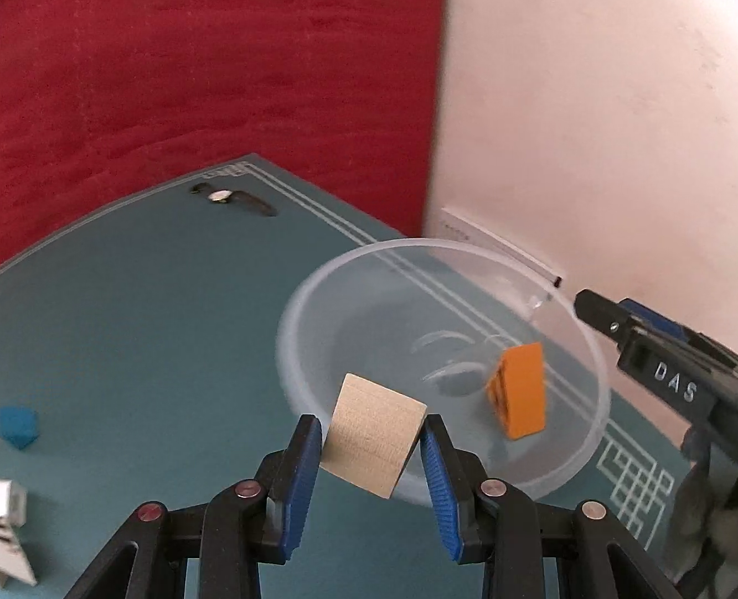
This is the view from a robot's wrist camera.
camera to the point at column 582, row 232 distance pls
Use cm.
64.2
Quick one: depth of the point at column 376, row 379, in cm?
22.6
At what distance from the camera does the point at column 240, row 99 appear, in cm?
51.9
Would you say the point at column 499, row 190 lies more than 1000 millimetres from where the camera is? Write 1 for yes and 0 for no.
0
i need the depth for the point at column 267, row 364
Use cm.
23.2
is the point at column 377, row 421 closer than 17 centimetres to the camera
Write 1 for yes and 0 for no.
1
